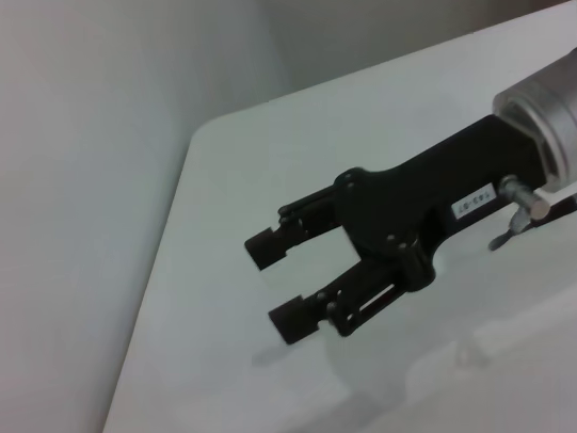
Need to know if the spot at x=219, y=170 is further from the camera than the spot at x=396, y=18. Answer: no
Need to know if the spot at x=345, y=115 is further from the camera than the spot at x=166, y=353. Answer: yes
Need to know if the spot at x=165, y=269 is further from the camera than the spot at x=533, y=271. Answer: yes
